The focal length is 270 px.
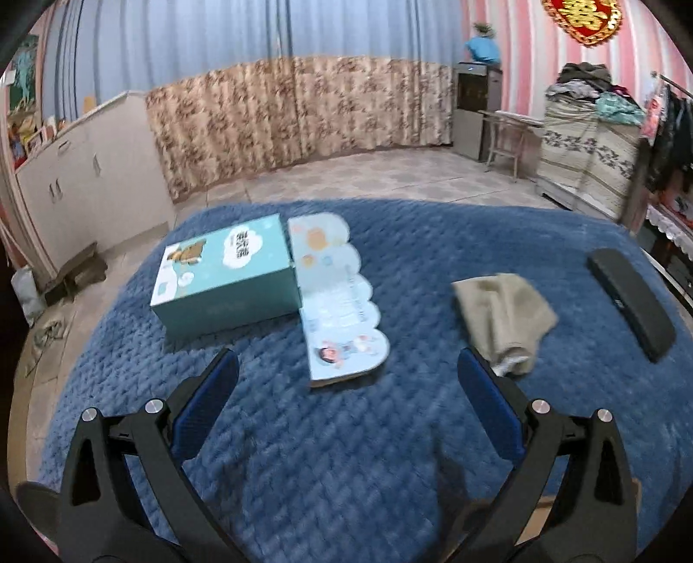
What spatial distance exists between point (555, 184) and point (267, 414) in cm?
224.6

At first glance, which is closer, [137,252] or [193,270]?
[193,270]

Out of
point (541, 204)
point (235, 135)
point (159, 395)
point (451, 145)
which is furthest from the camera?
point (451, 145)

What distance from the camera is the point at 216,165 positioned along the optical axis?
1824mm

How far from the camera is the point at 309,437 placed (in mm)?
132

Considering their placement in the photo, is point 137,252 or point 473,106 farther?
point 473,106

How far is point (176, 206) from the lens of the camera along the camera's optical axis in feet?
5.72

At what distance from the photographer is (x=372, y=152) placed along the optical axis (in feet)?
7.83

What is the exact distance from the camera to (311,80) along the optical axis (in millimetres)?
1721

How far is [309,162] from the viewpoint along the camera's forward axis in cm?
220.4

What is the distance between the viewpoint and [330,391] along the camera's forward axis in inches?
6.08

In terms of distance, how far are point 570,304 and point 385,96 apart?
2553 millimetres

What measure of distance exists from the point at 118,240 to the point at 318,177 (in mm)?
1518

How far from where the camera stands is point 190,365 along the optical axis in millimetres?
165

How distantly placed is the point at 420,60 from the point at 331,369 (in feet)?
9.36

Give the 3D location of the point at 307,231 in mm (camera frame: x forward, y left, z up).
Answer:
(228, 34, 43)

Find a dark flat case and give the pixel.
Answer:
(629,299)

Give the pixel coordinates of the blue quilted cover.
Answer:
(347, 455)

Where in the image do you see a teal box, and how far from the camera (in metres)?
(225, 277), 0.168 metres

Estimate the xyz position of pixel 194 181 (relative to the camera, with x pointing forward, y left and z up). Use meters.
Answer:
(1.816, 1.236, 0.802)

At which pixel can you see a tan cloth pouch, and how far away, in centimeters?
[503,316], 15.3 centimeters
